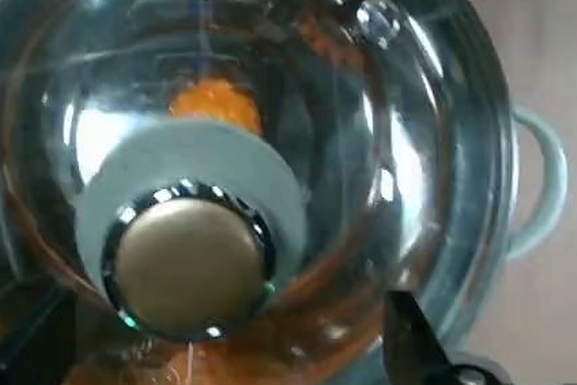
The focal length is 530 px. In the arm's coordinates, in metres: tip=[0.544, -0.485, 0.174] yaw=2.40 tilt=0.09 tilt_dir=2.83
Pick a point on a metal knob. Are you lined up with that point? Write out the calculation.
Metal knob: pixel (187, 263)
Spot straight below the gripper: (233, 299)
Gap right in the picture ≈ -0.011 m
Gap up in the picture ≈ 0.022 m
Picture right, in the arm's axes = (cos(yaw), sin(yaw)) = (cos(2.40), sin(2.40)) = (-0.737, 0.675)
Picture up, in the arm's axes = (-sin(yaw), cos(yaw)) = (-0.675, -0.737)
Move = gap right * picture right + gap up * picture up = -0.011 * (-0.737, 0.675) + 0.022 * (-0.675, -0.737) = (-0.007, -0.024) m
Target = tip + move = (0.544, -0.485) + (-0.007, -0.024) = (0.537, -0.509) m
Length of the move = sqrt((-0.007)^2 + (-0.024)^2) = 0.025 m
Lined up (within 0.02 m)? 0.025 >= 0.02, so no
